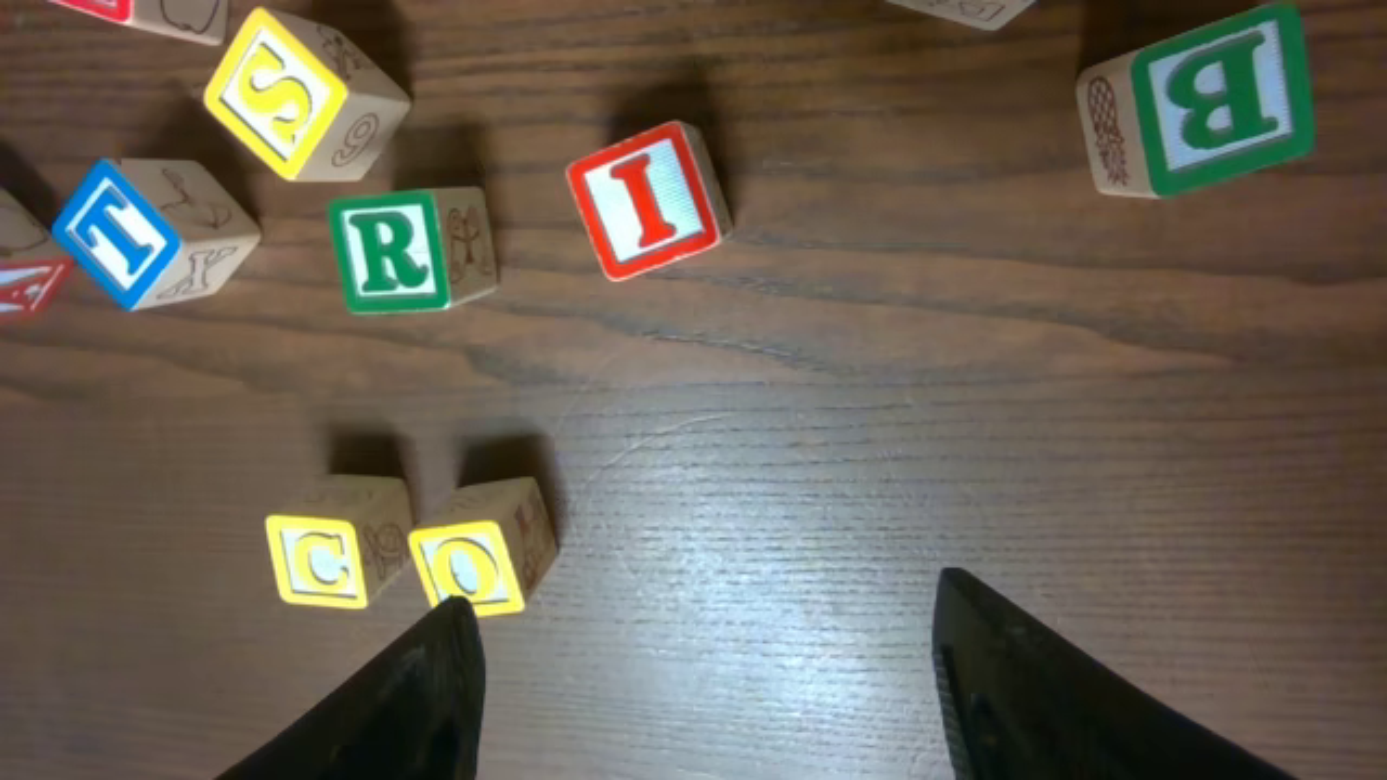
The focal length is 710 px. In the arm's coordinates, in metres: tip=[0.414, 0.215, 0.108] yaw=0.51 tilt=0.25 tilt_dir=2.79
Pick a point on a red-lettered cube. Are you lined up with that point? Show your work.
Red-lettered cube: at (35, 263)
Spot straight below the gripper: (754, 415)
Error right in the image ≈ -0.222 m
Error up in the image ≈ 0.040 m
Image right, in the arm's axes = (cos(yaw), sin(yaw)) = (cos(0.51), sin(0.51)) = (0.873, 0.488)
Image up, in the arm's axes = (-sin(yaw), cos(yaw)) = (-0.488, 0.873)
Move = error right * image right + error up * image up = -0.222 * (0.873, 0.488) + 0.040 * (-0.488, 0.873) = (-0.213, -0.073) m
Target = tip + move = (0.414, 0.215) + (-0.213, -0.073) = (0.201, 0.142) m
Distance to move = sqrt((-0.213)^2 + (-0.073)^2) = 0.225 m
Lined up (within 0.02 m)? 0.225 >= 0.02, so no
